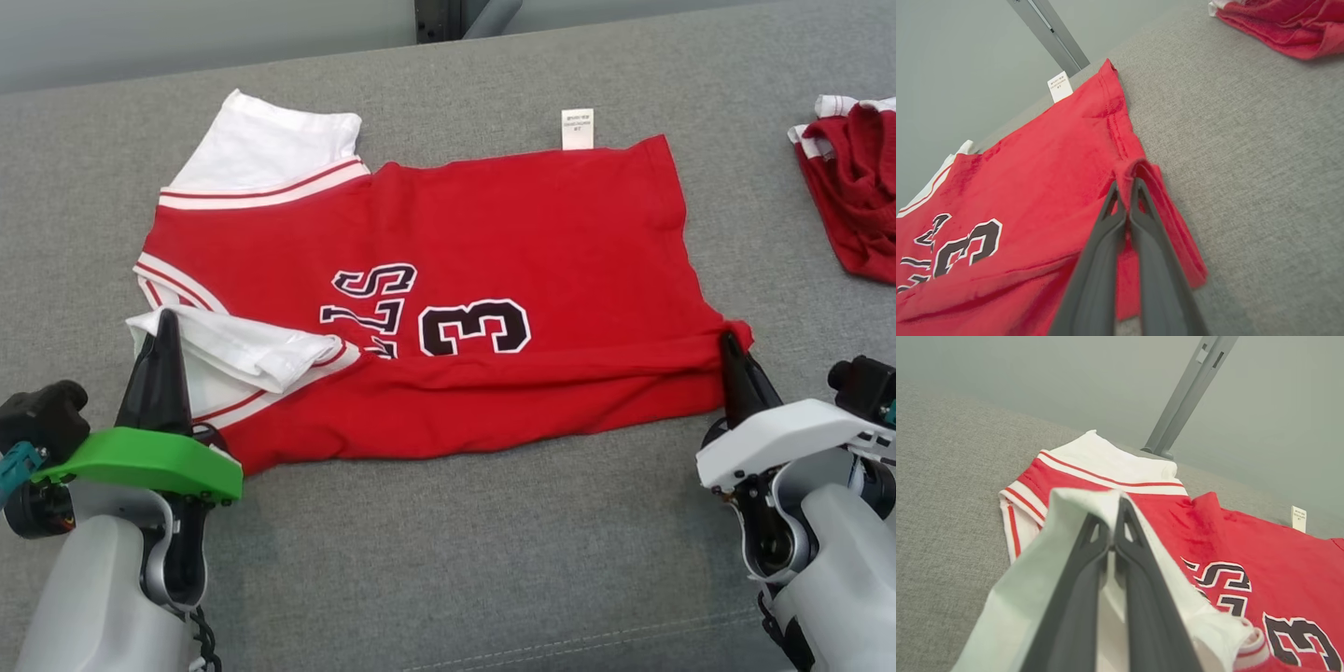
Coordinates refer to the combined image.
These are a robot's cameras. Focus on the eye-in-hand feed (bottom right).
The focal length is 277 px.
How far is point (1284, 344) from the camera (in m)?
0.535
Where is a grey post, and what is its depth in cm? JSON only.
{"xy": [1200, 371], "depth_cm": 57.0}
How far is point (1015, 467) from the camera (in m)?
0.238
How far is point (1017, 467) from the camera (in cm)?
23.7
